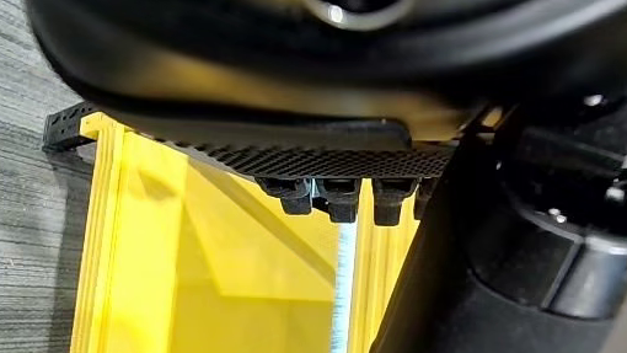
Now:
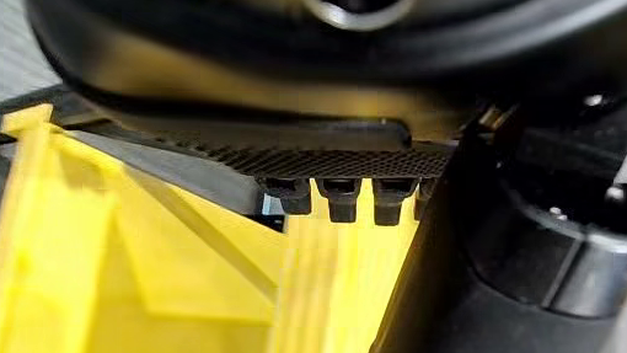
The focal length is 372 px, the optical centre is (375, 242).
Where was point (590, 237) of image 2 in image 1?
on the gripper
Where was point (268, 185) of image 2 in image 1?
on the gripper
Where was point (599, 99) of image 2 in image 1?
on the gripper
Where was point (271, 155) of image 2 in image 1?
on the gripper
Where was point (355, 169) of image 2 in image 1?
on the gripper
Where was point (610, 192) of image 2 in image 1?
on the gripper
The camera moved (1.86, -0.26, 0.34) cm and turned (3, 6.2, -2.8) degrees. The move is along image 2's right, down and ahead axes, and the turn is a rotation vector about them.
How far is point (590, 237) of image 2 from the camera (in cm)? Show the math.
Same point in image 1: it moves with the camera, so can't triangulate
Depth ≈ 5.5 cm
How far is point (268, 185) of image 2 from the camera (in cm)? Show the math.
Same point in image 1: it moves with the camera, so can't triangulate
Depth ≈ 11.0 cm
